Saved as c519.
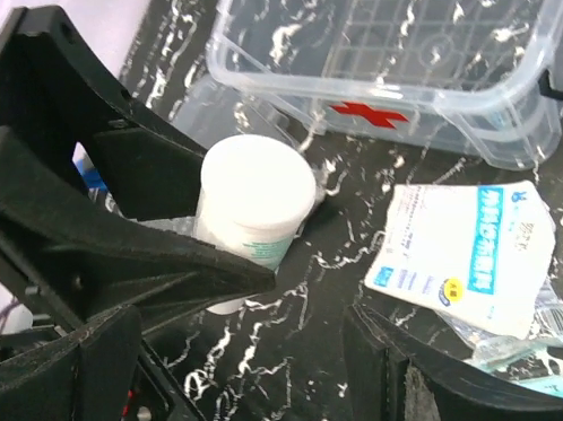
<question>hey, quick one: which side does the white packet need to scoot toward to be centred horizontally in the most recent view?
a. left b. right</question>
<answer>a</answer>
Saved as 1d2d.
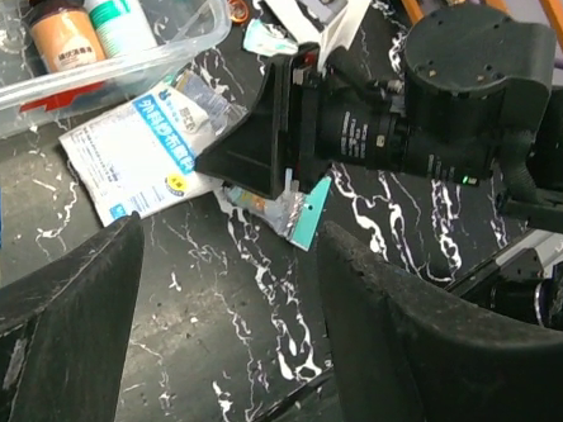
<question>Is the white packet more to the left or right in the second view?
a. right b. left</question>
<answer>b</answer>
